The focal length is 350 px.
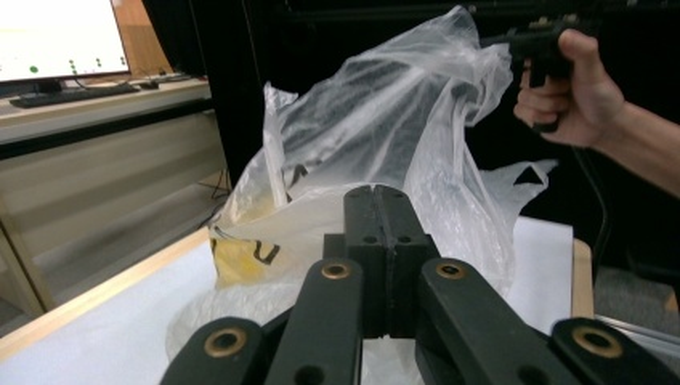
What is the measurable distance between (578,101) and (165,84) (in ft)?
6.118

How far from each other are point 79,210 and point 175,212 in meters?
0.591

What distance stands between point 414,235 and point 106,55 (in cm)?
192.4

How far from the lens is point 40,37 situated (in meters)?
1.353

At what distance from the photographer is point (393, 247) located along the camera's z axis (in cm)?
8.0

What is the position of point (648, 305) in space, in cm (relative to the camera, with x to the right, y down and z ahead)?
(106.9, 39.1, 119.8)

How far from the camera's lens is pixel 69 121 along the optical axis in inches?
44.35

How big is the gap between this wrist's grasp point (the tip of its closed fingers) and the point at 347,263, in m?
0.041

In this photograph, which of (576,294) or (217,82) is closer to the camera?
(576,294)

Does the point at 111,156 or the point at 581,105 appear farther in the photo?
the point at 111,156

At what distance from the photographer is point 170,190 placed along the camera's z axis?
67.83 inches

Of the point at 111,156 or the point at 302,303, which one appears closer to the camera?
the point at 302,303

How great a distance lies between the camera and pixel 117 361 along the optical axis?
0.357 m

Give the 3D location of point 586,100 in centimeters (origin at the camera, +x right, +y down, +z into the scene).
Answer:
(24.8, -9.3, 34.8)

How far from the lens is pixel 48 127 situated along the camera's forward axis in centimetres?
102.4

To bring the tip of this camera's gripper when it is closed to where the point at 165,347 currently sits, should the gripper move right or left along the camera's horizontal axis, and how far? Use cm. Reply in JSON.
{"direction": "left", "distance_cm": 19.5}

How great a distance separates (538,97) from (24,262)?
1694 millimetres

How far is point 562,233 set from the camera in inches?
21.21

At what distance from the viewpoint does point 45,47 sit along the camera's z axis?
4.493ft

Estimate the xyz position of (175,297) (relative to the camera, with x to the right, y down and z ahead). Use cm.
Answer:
(-20.9, 13.3, 44.1)

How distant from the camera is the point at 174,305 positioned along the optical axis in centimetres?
42.9

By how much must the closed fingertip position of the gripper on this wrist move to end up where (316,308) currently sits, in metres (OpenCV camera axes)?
(-0.014, 0.013, -0.053)

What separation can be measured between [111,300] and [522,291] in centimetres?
51.4

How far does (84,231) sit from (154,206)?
0.585 m

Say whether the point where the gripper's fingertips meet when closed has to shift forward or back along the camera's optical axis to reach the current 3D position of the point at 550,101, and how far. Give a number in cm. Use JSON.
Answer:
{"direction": "forward", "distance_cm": 24.7}

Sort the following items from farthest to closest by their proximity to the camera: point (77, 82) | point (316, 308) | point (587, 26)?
point (77, 82) > point (587, 26) > point (316, 308)

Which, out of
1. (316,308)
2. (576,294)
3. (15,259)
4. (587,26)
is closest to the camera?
(316,308)
